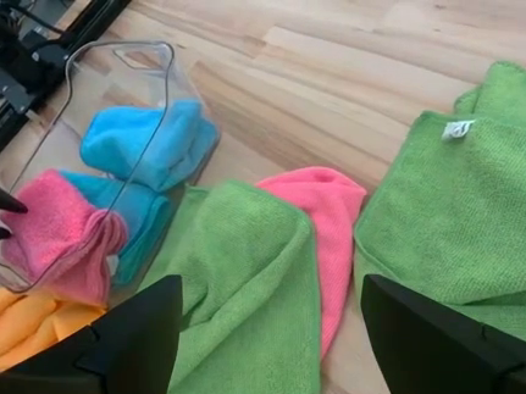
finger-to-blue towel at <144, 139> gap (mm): 323
